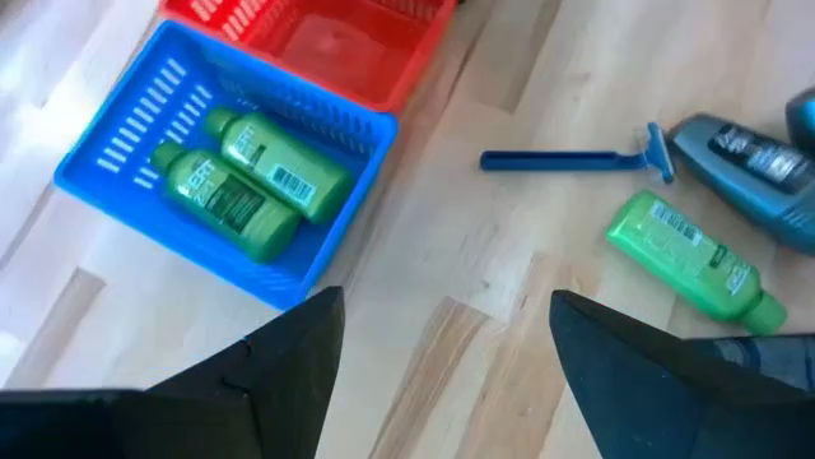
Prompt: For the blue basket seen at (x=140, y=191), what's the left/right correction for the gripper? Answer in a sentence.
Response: The lateral move that lines the hand up with the blue basket seen at (x=140, y=191) is 17.8 centimeters left.

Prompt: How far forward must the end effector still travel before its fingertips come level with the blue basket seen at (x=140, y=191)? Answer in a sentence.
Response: In the pointing direction, the distance still to close between the jaws and the blue basket seen at (x=140, y=191) is 15.0 centimeters.

